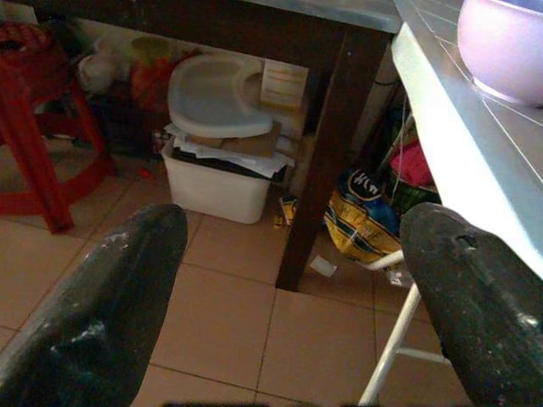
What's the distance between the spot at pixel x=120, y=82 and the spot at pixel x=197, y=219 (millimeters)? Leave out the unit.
531
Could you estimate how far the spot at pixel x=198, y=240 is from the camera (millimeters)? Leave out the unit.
1017
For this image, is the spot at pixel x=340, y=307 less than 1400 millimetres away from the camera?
yes
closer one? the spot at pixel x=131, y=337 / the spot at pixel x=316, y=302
spot at pixel x=131, y=337
